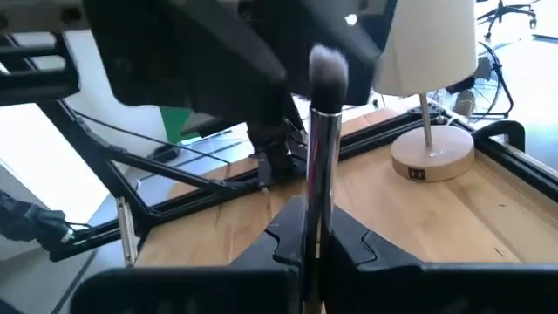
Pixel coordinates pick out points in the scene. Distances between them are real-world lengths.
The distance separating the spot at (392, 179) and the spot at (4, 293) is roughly 320.0 cm.
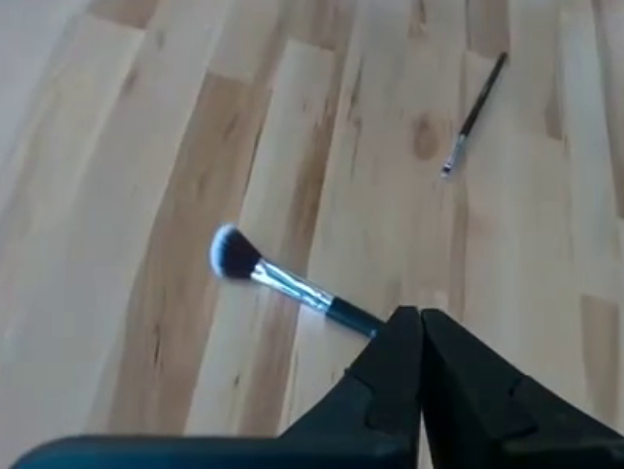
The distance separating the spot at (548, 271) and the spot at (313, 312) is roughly 16.0 cm.
